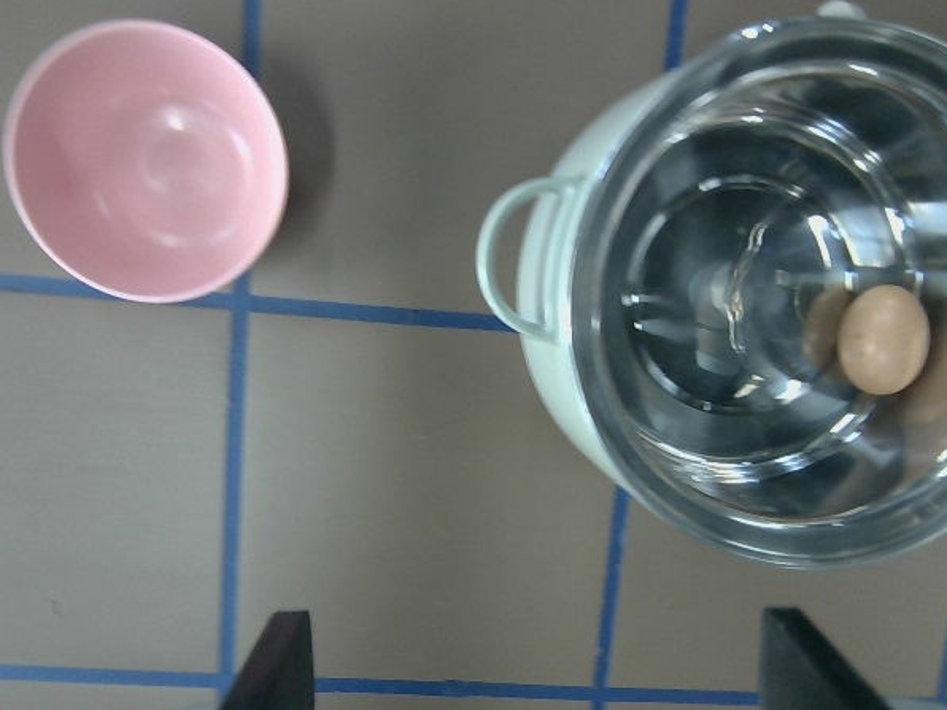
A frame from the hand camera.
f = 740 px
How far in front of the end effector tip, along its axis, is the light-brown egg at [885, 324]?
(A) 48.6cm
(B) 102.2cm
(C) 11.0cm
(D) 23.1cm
(D)
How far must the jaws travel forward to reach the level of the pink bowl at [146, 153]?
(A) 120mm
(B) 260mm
(B)
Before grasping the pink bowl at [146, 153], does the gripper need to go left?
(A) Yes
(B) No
(A)
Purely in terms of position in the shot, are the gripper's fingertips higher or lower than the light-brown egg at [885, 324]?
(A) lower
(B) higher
(A)
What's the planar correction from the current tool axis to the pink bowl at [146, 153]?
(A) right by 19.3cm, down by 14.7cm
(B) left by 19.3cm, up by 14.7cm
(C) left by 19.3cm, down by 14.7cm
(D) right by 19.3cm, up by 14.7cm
(B)
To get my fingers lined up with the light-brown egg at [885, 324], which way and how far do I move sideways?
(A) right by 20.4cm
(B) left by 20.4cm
(A)
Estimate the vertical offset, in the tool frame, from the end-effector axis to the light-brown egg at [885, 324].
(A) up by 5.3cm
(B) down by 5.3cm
(A)
